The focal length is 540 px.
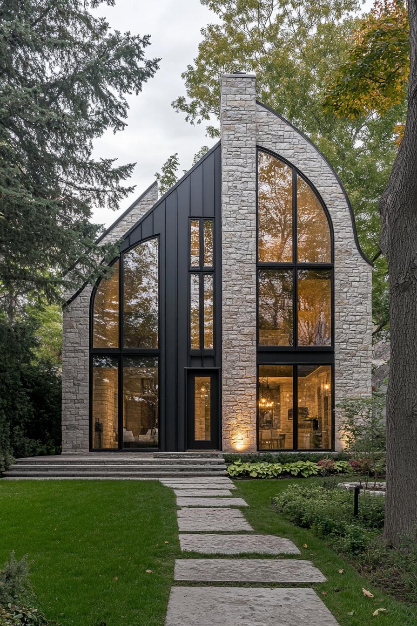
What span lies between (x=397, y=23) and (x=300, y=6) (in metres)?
13.4

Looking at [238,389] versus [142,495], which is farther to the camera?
[238,389]

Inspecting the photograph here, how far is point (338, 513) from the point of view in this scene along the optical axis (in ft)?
21.9

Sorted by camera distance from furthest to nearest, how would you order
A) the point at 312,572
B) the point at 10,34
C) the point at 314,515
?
1. the point at 10,34
2. the point at 314,515
3. the point at 312,572

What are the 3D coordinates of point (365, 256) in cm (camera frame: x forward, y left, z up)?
(1397, -404, 145)

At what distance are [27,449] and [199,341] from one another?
16.3 feet

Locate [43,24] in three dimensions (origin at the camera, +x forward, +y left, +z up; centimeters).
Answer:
(1254, 383, 667)

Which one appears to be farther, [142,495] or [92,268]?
[92,268]

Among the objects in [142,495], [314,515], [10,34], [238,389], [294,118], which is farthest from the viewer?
[294,118]

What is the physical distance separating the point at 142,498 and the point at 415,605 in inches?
202

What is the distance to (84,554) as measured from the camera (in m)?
5.40

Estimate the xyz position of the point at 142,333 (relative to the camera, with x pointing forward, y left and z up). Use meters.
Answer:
(13.79, 1.68, -0.52)

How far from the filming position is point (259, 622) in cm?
375

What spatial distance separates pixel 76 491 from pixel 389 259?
21.5 ft

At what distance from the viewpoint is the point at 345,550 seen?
5582 millimetres

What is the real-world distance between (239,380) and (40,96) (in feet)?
25.4

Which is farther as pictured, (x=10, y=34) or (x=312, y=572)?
(x=10, y=34)

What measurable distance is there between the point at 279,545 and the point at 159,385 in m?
7.97

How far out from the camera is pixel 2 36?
34.4 ft

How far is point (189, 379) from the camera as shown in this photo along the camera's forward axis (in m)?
13.6

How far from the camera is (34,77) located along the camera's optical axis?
1301 cm

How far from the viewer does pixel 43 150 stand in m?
12.3

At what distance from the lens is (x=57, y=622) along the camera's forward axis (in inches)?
143
